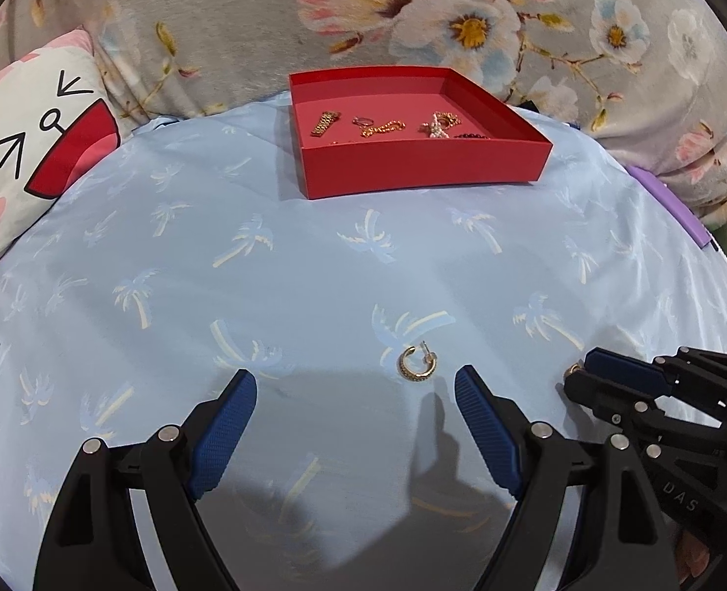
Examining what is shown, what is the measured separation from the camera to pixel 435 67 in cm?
34.7

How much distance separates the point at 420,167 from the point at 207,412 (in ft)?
0.745

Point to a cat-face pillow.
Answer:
[34,155]

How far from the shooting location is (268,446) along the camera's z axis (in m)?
0.112

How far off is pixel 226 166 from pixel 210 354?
0.214 meters

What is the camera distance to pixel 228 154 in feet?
0.915

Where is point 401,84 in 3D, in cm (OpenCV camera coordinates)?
(5.9, -31.2, 36.7)

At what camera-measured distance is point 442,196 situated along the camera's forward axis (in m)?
0.246

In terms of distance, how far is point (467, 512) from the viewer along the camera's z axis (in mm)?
96

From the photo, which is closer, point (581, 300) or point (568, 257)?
point (581, 300)

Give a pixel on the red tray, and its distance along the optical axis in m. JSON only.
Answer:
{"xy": [422, 163], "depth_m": 0.227}

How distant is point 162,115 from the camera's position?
1.248 feet

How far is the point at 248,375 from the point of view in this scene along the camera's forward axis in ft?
0.353

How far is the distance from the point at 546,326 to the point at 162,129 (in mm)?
536

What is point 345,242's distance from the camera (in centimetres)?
19.9

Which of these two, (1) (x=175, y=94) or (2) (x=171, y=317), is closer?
(2) (x=171, y=317)

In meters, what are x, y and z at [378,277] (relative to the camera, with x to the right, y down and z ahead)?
(0.009, -0.011, 0.180)

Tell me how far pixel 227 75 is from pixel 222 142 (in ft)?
0.631

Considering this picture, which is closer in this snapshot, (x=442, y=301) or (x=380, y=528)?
(x=380, y=528)
